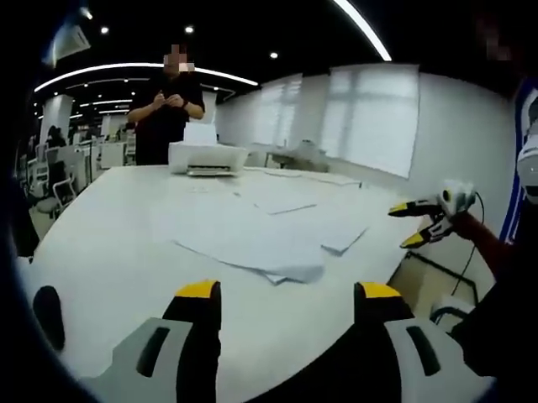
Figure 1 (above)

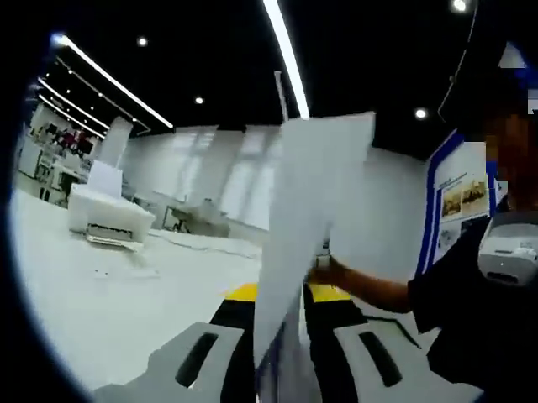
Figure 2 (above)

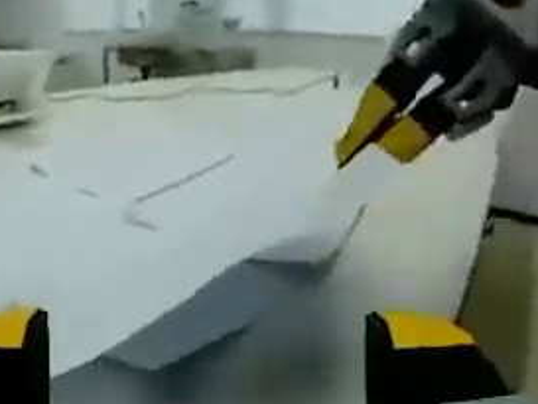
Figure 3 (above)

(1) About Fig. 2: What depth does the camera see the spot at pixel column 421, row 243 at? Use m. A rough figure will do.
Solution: About 1.90 metres from the camera.
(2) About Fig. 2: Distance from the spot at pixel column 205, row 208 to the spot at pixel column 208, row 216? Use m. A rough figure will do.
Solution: approx 0.13 metres
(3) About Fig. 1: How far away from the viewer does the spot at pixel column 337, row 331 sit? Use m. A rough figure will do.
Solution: About 0.16 metres.
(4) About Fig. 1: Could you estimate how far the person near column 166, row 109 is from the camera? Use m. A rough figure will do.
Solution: That's 0.80 metres.
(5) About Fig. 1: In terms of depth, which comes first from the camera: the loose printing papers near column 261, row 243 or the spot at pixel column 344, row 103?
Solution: The loose printing papers near column 261, row 243 is nearer the lens.
